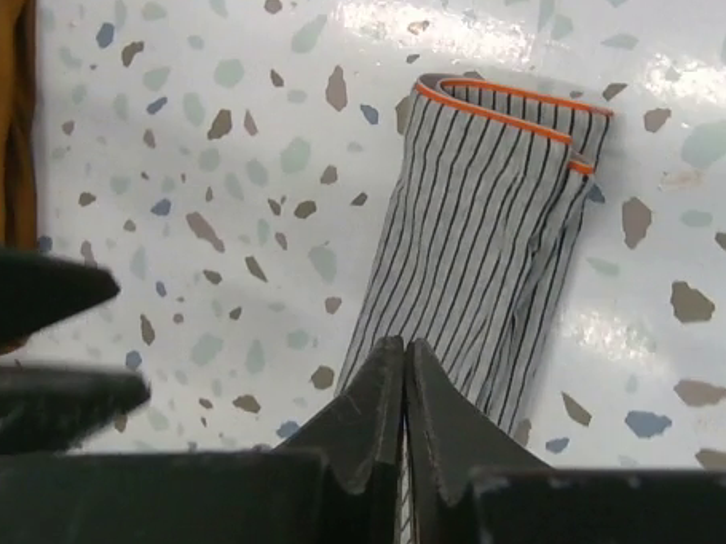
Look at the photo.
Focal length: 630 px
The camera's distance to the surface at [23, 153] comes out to 40.8 centimeters.
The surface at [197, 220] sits 36.3 centimeters from the camera.
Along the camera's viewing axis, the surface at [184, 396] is 39.3 centimeters out.
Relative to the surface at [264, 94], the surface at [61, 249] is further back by 9.3 centimeters.
